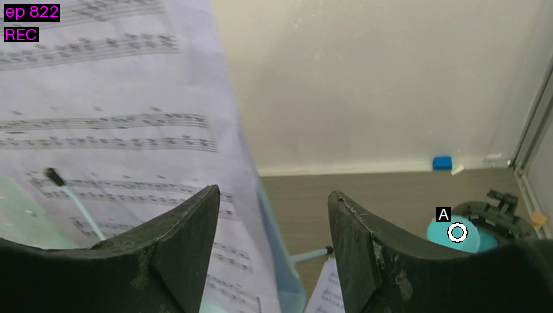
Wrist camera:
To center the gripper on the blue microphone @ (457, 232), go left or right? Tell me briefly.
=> Pretty sure it's right.
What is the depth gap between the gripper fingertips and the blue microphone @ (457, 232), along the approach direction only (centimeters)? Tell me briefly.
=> 3.6 cm ahead.
